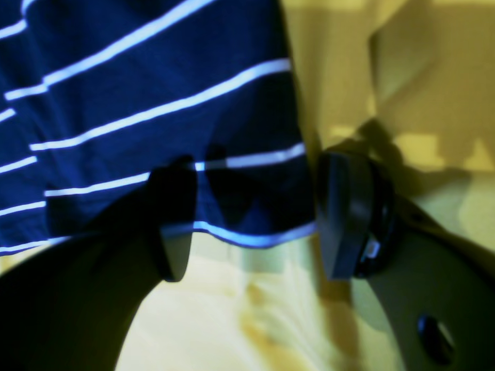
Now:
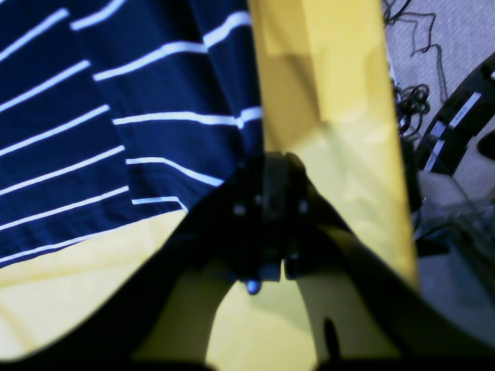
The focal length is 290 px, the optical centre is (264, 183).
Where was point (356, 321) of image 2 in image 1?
on the gripper
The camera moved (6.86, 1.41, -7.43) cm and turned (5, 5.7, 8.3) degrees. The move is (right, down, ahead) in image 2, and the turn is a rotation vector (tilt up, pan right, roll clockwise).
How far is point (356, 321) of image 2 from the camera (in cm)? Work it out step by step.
In image 1: it moves with the camera, so can't triangulate
Depth: about 6.2 cm
